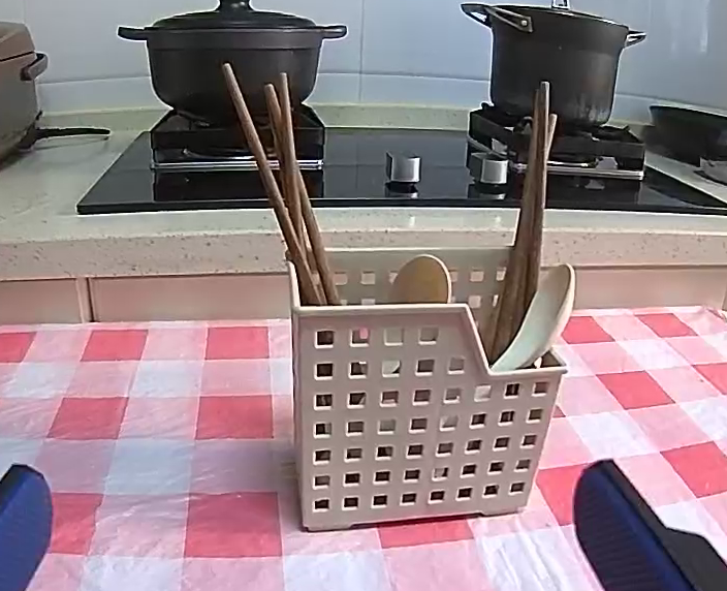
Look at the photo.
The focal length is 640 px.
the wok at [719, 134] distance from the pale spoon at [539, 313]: 89.1 centimeters
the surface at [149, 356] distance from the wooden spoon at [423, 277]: 29.0 centimeters
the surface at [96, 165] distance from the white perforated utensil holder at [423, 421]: 65.1 centimeters
